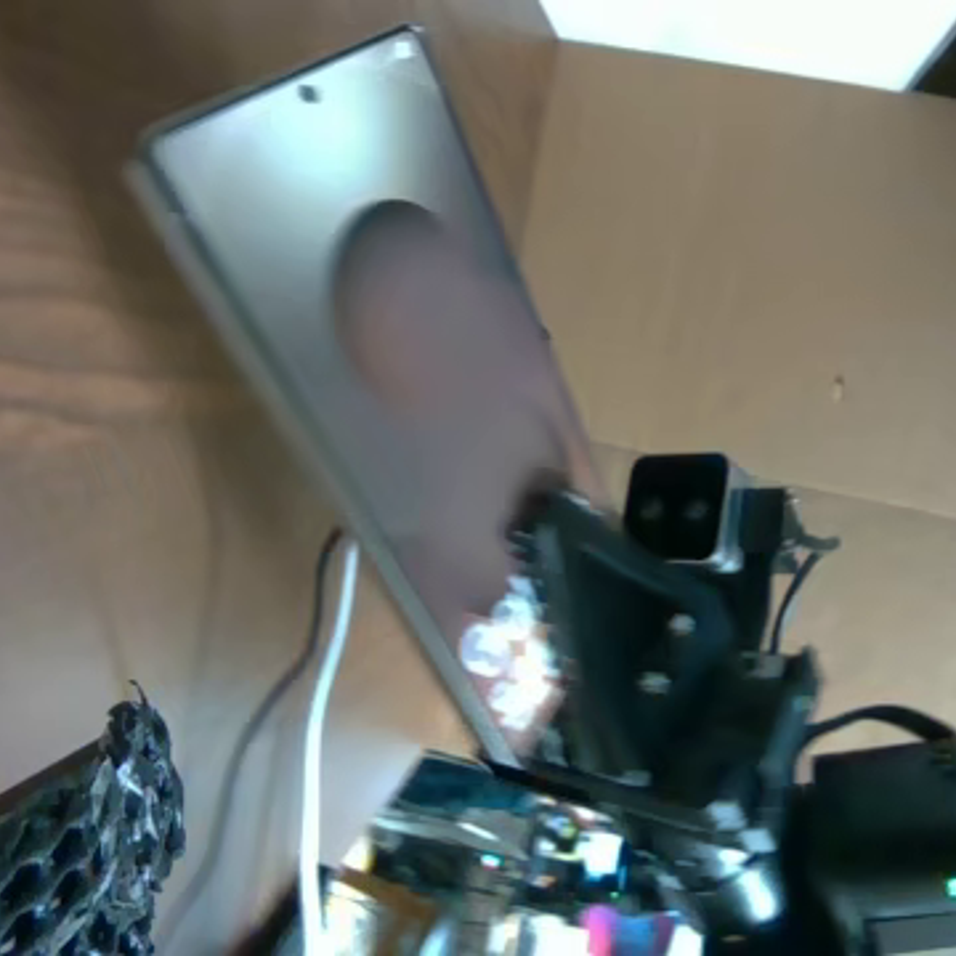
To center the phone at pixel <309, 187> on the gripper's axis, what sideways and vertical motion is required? 5.5 cm left, then 5.0 cm up
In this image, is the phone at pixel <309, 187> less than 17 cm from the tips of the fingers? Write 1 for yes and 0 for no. 1
